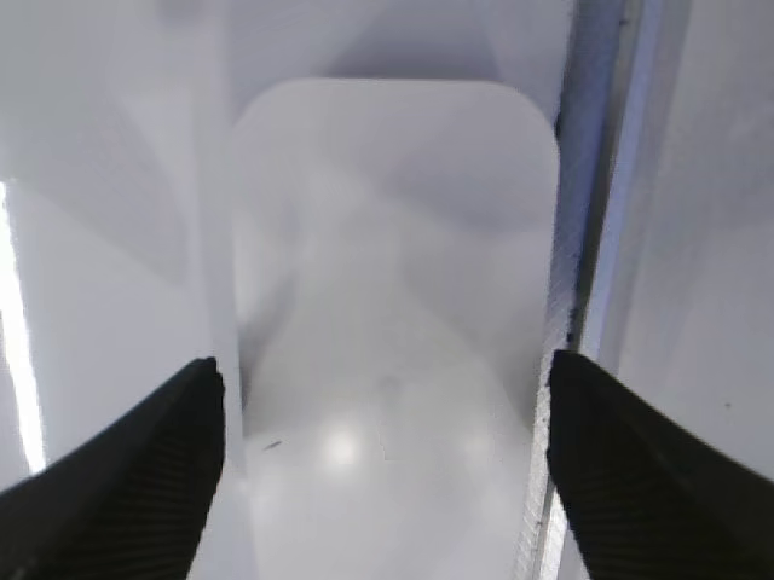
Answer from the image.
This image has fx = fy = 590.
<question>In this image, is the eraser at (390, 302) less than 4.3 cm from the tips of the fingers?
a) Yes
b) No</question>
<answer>a) Yes</answer>
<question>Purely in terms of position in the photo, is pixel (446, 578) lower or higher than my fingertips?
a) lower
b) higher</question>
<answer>a) lower</answer>
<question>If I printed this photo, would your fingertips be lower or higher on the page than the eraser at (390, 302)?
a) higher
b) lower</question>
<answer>b) lower</answer>
